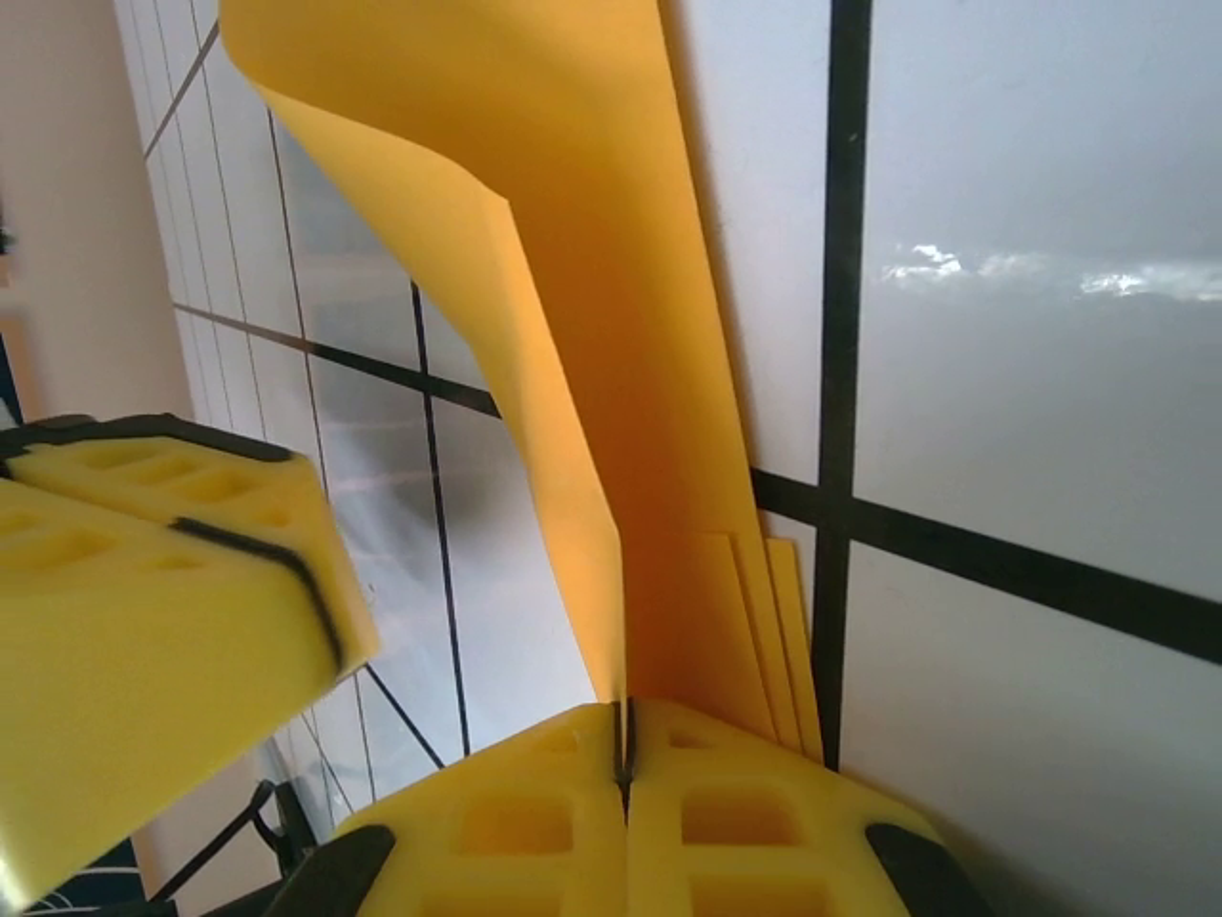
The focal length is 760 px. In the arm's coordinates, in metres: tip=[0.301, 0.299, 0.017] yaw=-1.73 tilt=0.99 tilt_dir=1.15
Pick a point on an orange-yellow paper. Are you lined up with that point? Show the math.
Orange-yellow paper: pixel (503, 138)
Going straight down, the gripper lands at: (675, 724)
Gap right in the image ≈ -0.015 m
Gap up in the image ≈ 0.072 m
Image right, in the arm's axes = (cos(yaw), sin(yaw)) = (cos(-1.73), sin(-1.73)) = (-0.159, -0.987)
Image up, in the arm's axes = (-sin(yaw), cos(yaw)) = (0.987, -0.159)
Move = gap right × image right + gap up × image up = -0.015 × (-0.159, -0.987) + 0.072 × (0.987, -0.159) = (0.073, 0.003) m
Target = tip + move = (0.301, 0.299) + (0.073, 0.003) = (0.374, 0.302) m
Length of the move = √(0.073² + 0.003²) = 0.073 m
Lined up (within 0.02 m)? 0.073 ≥ 0.02, so no
